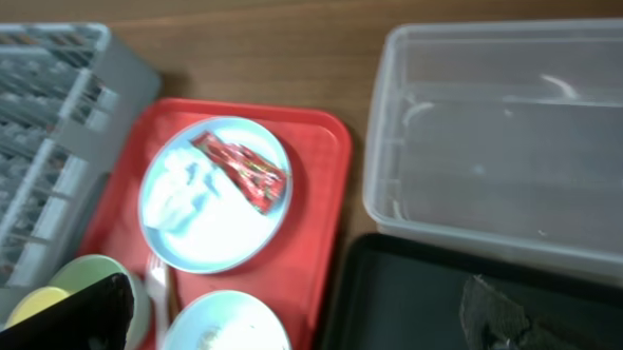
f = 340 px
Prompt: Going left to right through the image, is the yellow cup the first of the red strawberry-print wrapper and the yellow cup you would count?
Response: yes

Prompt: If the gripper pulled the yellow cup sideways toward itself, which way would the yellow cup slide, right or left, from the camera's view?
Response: right

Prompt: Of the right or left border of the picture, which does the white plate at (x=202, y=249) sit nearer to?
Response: left

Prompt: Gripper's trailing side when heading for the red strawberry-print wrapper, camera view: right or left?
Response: right

